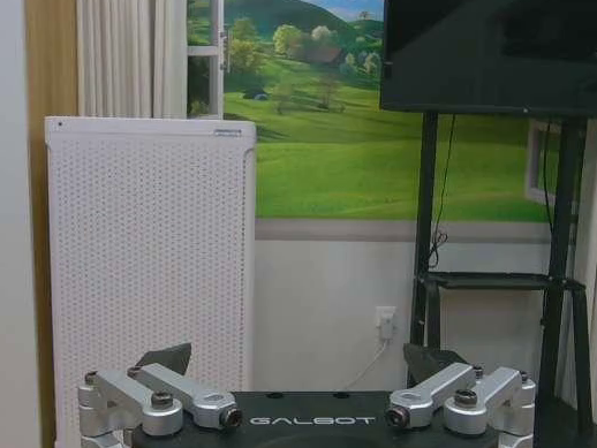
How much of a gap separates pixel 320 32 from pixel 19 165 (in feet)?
3.692

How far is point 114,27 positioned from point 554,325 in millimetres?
1899

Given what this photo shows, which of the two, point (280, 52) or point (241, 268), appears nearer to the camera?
point (241, 268)

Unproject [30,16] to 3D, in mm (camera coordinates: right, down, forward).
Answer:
(-726, -562, 1210)

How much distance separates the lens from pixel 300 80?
171.7cm

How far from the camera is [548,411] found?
5.515ft

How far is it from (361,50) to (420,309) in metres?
0.980

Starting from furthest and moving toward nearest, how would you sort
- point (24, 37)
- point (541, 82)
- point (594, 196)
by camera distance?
point (594, 196) > point (541, 82) > point (24, 37)

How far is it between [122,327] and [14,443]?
0.500m

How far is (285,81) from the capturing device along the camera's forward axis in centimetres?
171.4

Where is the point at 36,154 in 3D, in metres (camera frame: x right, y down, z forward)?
(-0.726, -0.192, 1.223)

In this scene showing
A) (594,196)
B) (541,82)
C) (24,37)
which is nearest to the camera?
(24,37)

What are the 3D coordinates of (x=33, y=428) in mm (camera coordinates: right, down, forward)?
(-771, 598, 1242)

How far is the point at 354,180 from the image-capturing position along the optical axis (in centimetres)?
175.5

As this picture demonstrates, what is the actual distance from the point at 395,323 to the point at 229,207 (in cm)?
93.1

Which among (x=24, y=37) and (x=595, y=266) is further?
(x=595, y=266)

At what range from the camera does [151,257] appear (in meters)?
1.204

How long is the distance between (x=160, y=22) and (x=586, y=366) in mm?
1857

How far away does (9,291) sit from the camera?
3.970ft

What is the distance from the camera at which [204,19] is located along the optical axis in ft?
5.513

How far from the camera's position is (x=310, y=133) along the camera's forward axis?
1.733 meters

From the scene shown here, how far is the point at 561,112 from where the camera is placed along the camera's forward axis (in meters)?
1.540

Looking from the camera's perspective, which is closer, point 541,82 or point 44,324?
point 44,324
